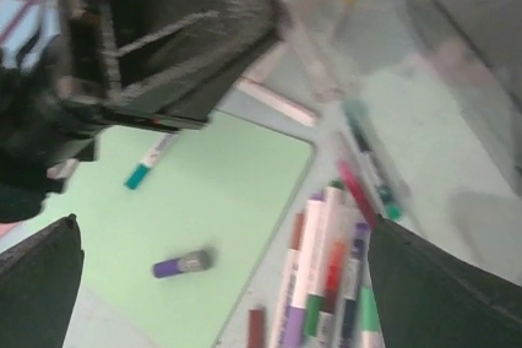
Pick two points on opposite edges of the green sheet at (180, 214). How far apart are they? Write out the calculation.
Physical span: about 22.4 cm
Endpoints: (108, 302), (254, 125)
Span in pixels = sqrt((254 - 108)^2 + (302 - 125)^2) = 229 px
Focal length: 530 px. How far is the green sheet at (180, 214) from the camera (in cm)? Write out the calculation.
Distance = focal length * physical span / span in pixels = 530 * 22.4 / 229 = 51.8 cm
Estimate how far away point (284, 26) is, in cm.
20.6
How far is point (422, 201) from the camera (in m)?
0.392
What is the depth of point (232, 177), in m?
0.493
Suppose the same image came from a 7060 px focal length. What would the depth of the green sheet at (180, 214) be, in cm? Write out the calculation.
Distance = focal length * physical span / span in pixels = 7060 * 22.4 / 229 = 690.6 cm
